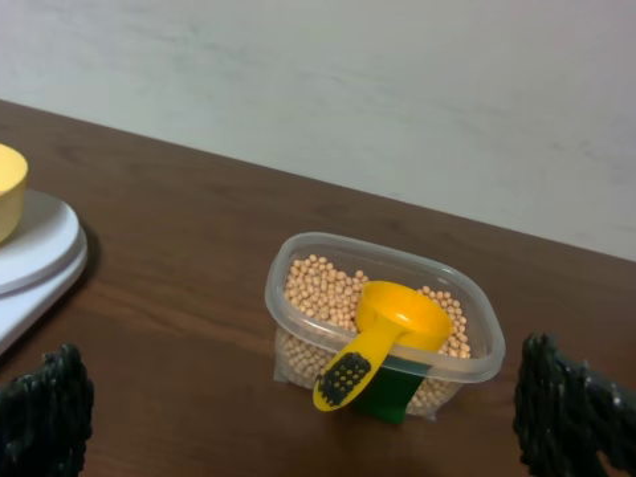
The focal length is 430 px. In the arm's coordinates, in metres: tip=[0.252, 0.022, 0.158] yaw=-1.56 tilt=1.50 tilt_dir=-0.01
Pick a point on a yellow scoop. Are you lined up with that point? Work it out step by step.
Yellow scoop: pixel (400, 318)
Going straight down, the gripper lands: below the image
Error right in the image: about 0.091 m
Error up in the image: about 0.161 m
Image right, in the arm's axes = (cos(yaw), sin(yaw)) = (cos(-1.56), sin(-1.56)) = (0.011, -1.000)
Image up, in the arm's axes = (-sin(yaw), cos(yaw)) = (1.000, 0.011)
Move = error right * image right + error up * image up = 0.091 * (0.011, -1.000) + 0.161 * (1.000, 0.011) = (0.162, -0.089) m
Target = tip + move = (0.252, 0.022) + (0.162, -0.089) = (0.414, -0.067) m
Distance to move = sqrt(0.162^2 + (-0.089)^2) = 0.185 m
Lined up (within 0.02 m)? 0.185 >= 0.02, so no
